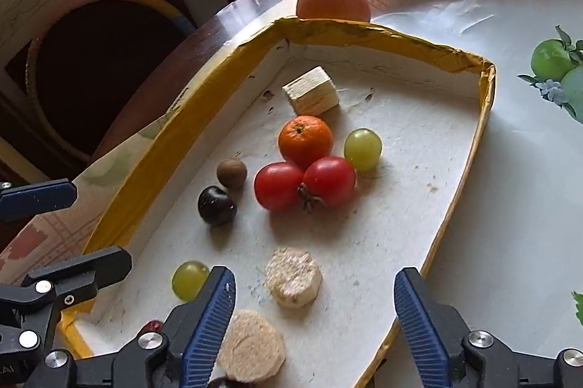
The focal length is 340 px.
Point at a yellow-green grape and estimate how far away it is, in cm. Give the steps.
Location: (363, 145)
Endpoints: (357, 169), (367, 129)
Apparent span = sqrt((367 - 357)^2 + (169 - 129)^2) = 41 px
Physical span: about 2.6 cm
Depth = focal length * physical span / apparent span = 340 * 2.6 / 41 = 21.6 cm
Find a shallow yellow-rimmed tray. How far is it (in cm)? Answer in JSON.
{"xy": [425, 95], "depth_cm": 23.2}
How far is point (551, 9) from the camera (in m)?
0.22
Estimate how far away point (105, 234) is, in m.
0.20
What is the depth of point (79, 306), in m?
0.19
